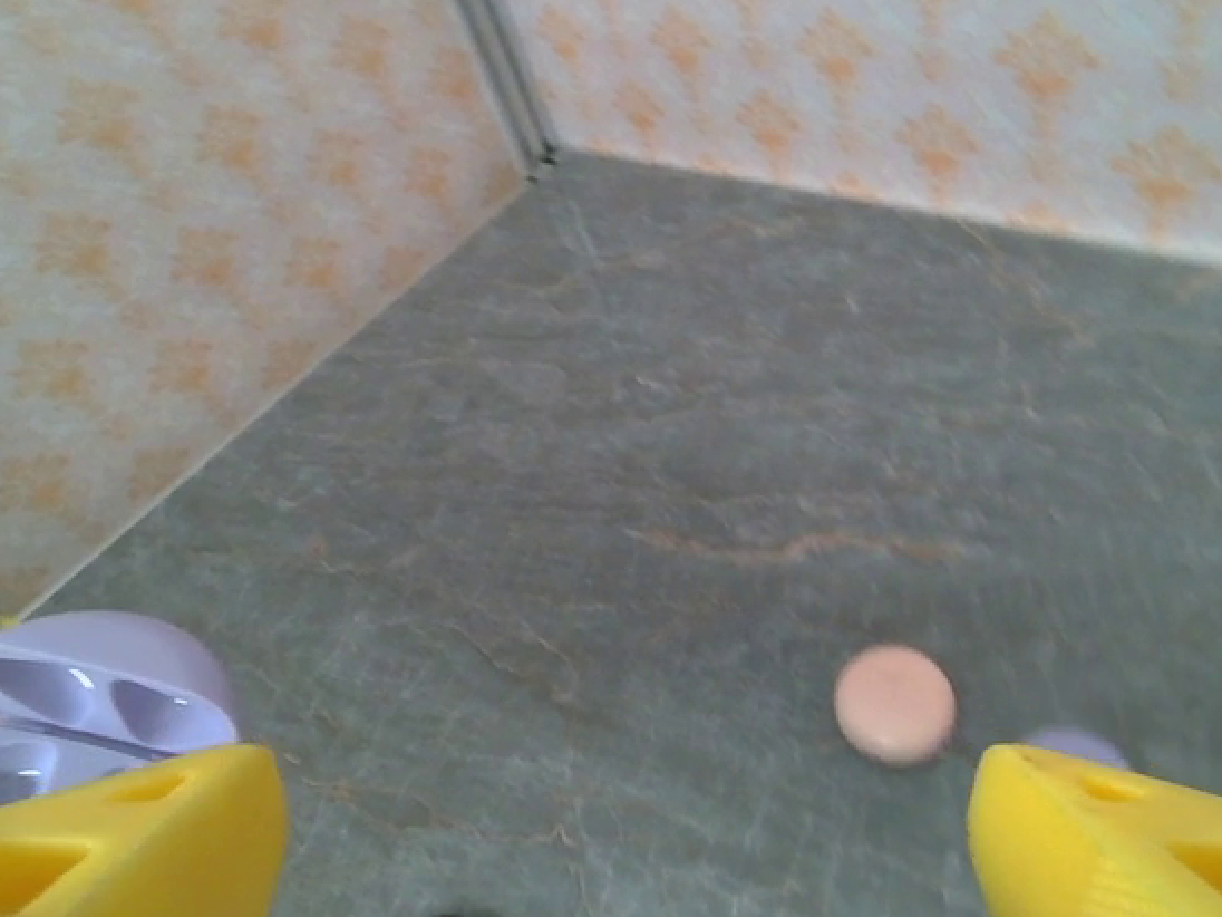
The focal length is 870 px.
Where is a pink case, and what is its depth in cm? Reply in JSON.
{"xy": [895, 703], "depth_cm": 36.2}
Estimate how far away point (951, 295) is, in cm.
54.3
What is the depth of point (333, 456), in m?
0.632
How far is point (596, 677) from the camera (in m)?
0.439
